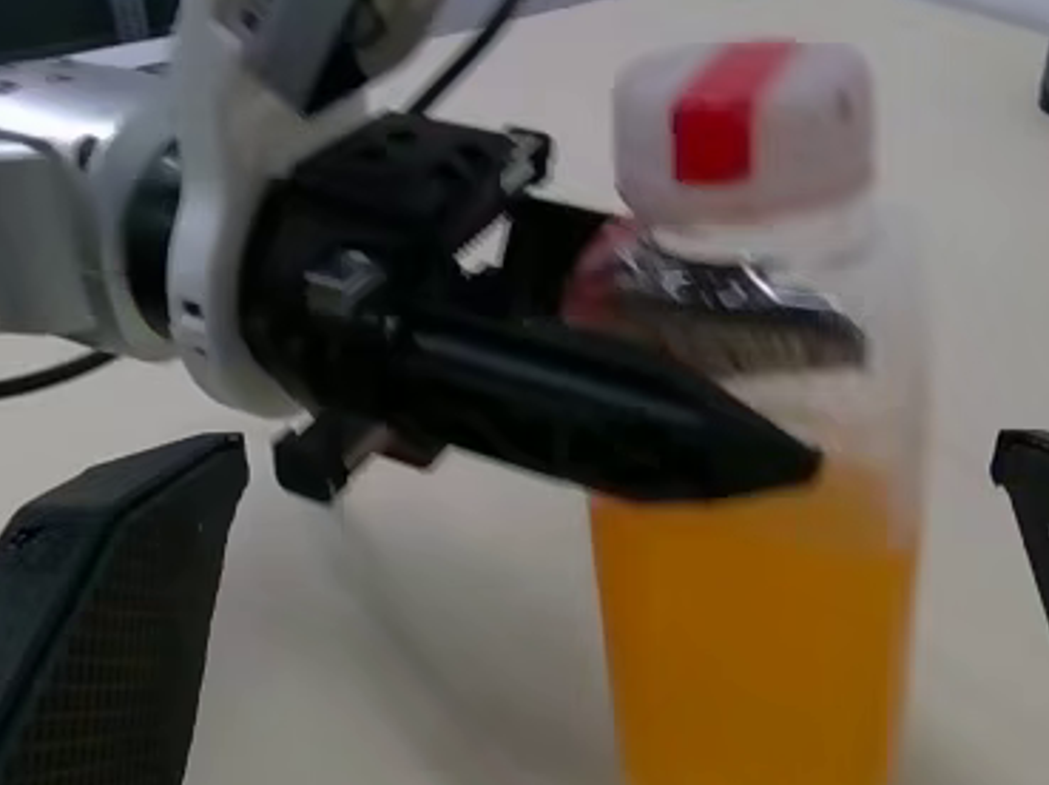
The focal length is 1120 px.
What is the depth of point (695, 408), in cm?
16.7
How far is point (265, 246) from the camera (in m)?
0.212
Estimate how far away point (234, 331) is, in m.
0.219
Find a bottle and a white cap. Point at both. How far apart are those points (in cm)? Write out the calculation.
Bottle: at (754, 263), depth ≈ 16.4 cm
White cap: at (729, 132), depth ≈ 15.3 cm
Offset in the image plane ≈ 1.8 cm
Depth offset = 16.4 − 15.3 = 1.1 cm
Distance = √(offset in the image plane² + depth offset²) = √(1.8² + 1.1²) = 2.1 cm
